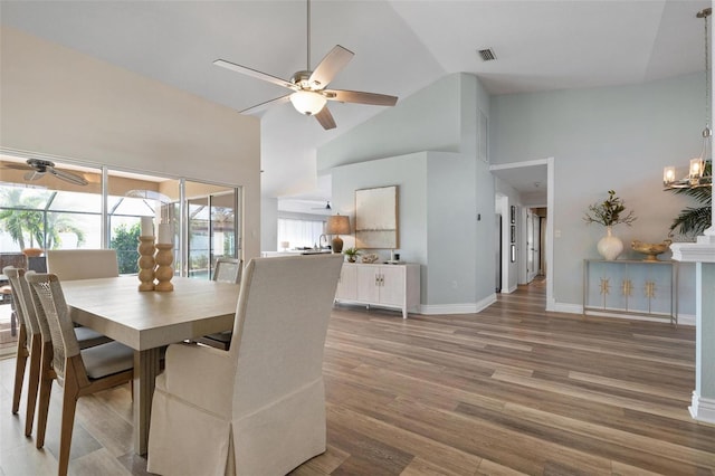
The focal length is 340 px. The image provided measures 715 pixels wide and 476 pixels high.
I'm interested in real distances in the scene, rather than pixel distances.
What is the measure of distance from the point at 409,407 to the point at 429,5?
12.4 feet

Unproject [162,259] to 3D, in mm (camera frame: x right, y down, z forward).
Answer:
(-1222, 137, 2109)

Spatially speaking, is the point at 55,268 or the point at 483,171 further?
the point at 483,171

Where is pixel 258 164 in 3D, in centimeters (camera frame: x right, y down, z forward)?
(-159, -118, 541)

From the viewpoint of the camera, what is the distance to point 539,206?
830 cm

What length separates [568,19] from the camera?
349cm

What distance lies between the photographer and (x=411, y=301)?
4715 millimetres

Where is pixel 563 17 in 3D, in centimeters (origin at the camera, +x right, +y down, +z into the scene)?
(212, -227, 346)

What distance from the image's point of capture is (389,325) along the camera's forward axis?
13.8 ft

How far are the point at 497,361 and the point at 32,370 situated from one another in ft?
10.5

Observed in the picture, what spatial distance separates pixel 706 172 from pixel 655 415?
3331mm

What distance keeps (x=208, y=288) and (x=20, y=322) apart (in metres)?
1.21

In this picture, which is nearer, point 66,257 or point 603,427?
point 603,427

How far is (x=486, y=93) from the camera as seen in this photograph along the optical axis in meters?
5.46

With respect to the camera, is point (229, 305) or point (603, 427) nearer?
point (229, 305)

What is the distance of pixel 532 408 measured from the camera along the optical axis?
212 cm

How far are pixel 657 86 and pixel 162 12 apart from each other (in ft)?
19.6

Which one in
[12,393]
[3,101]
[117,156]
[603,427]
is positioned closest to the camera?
[603,427]

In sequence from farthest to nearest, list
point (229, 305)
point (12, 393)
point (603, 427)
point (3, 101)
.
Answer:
point (3, 101) → point (12, 393) → point (603, 427) → point (229, 305)

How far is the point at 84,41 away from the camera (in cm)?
329

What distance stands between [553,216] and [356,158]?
3332 millimetres

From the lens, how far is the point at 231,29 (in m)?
3.48

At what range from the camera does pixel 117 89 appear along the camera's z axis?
372 cm
